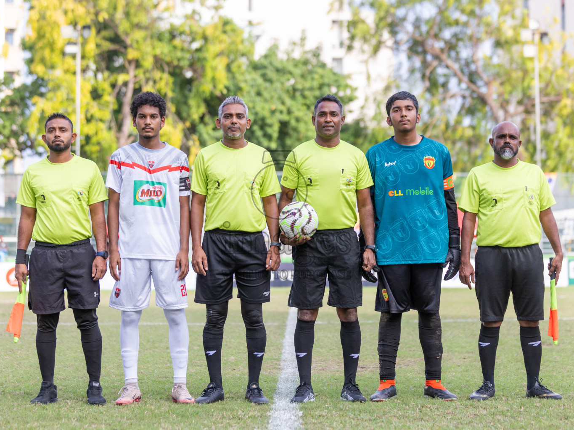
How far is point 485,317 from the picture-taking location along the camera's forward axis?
14.9 feet

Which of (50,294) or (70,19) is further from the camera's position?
(70,19)

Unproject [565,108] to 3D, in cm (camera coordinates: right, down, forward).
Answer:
(1009, -385, 2260)

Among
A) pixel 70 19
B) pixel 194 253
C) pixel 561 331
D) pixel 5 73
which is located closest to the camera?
pixel 194 253

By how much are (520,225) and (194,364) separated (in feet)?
10.2

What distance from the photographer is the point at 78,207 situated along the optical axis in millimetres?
4409

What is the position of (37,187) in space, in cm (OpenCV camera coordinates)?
(-176, -19, 438)

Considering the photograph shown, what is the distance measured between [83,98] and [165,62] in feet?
11.8

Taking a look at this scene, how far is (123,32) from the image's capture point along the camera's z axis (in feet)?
76.5

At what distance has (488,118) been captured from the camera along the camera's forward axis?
2429 cm

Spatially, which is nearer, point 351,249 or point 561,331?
point 351,249

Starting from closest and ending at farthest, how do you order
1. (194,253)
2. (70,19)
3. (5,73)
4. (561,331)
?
(194,253) < (561,331) < (70,19) < (5,73)

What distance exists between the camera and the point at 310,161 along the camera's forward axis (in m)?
4.42

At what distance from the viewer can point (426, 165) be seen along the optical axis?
4.47 m

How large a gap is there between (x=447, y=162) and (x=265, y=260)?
152cm

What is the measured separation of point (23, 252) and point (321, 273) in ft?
7.02

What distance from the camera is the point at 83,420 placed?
3768mm

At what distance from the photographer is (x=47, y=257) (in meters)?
4.34

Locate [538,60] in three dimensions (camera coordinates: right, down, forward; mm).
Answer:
(9202, -5680, 22853)

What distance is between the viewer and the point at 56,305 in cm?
435

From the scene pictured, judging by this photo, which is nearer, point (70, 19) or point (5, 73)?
point (70, 19)

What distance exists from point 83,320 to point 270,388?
147 centimetres

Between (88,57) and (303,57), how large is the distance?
11121mm
